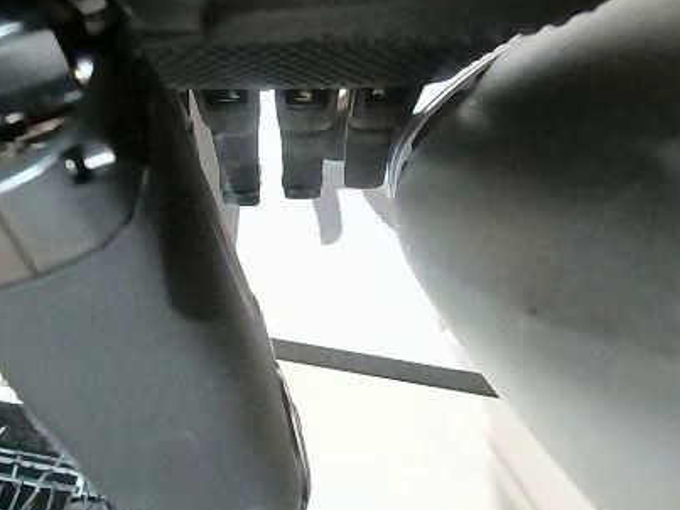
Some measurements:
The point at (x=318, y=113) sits one hundred twenty-seven millimetres from the camera.
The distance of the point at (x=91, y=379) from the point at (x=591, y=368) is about seventy-one millimetres.
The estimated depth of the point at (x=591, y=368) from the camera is eighty-two millimetres.
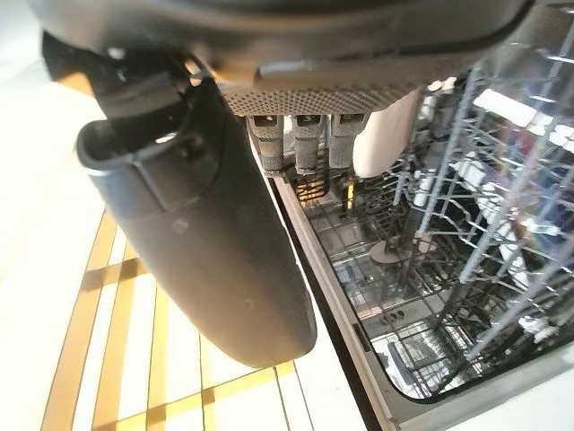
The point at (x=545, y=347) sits three hundred thirty-six millimetres from the camera.
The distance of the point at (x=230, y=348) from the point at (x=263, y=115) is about eighty-three millimetres.
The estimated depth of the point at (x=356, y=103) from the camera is eighty-five millimetres.
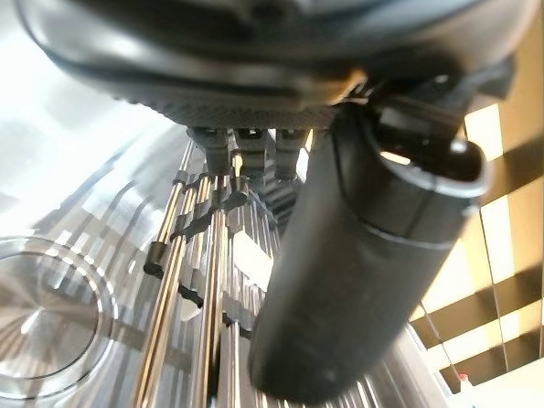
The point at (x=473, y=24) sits forty-seven millimetres from the camera.
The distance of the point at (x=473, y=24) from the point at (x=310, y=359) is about eighty millimetres.
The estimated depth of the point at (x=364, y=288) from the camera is fifty-eight millimetres.
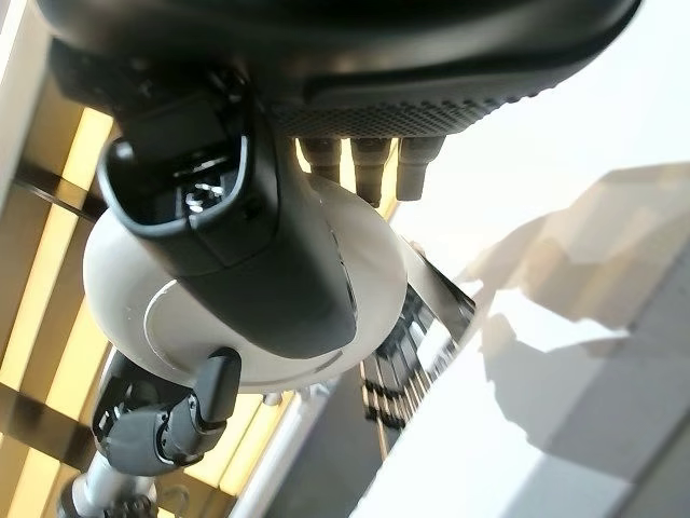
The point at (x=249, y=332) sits eighty-two millimetres from the camera.
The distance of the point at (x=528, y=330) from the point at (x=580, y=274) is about forty-six millimetres.
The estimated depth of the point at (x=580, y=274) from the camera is one hundred ninety-five millimetres.
